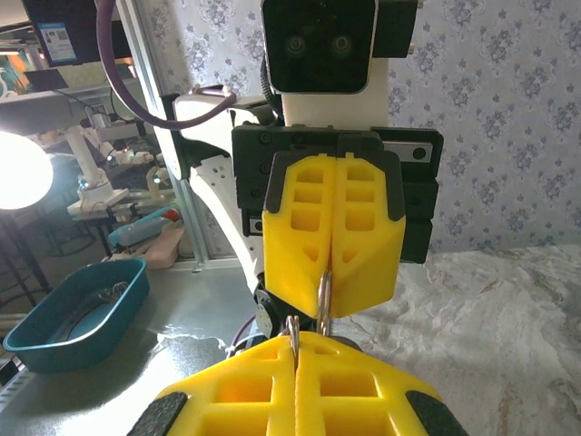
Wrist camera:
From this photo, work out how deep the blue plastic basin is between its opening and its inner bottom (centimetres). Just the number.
6.4
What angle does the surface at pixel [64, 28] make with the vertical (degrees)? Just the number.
5
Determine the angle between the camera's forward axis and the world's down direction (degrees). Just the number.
65
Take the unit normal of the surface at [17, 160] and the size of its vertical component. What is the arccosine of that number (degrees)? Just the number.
64
